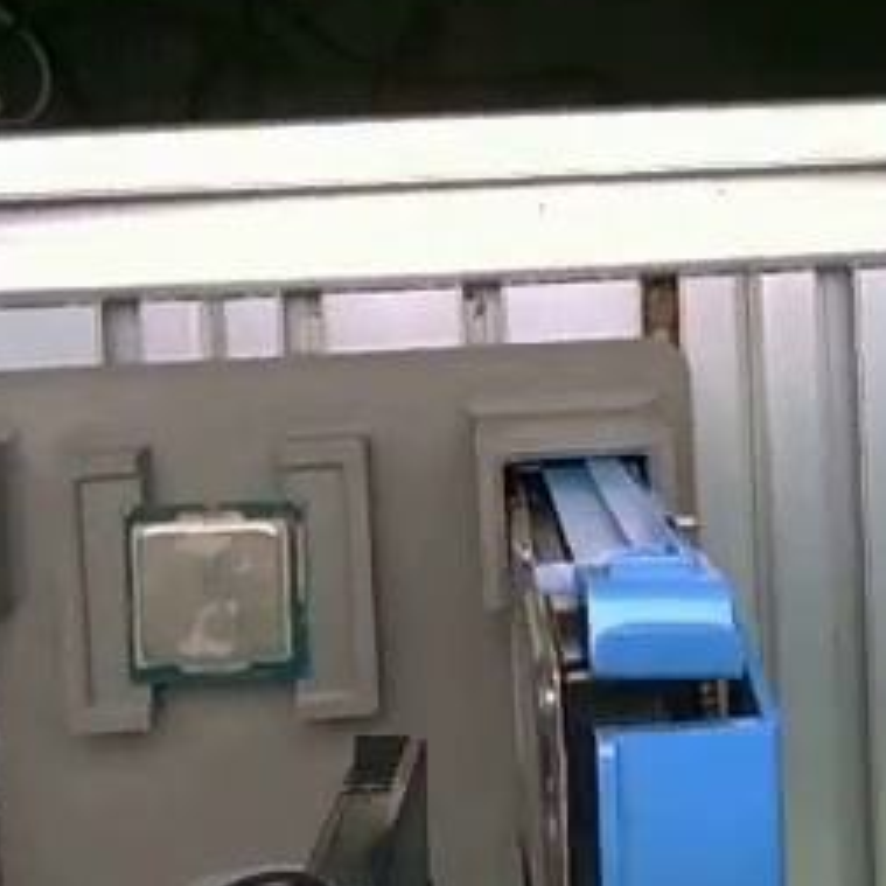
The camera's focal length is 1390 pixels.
Query: After a 90-degree clockwise rotation of the image, is the processor chip seen at (215, 593) positioned above or below the disk?
a: below
b: above
Result: b
Query: Of the statements the processor chip seen at (215, 593) is nearer or the disk is nearer, regarding closeness to the lens, which one is an error?
a: the disk is nearer
b: the processor chip is nearer
Result: b
Query: Suppose a robot drags the disk a little to the right. Relative to the image, is that toward the centre or away from the centre?
a: toward the centre
b: away from the centre
Result: b
Query: In a vertically flipped version of this photo, is the processor chip seen at (215, 593) on the left or right?
a: left
b: right
Result: a
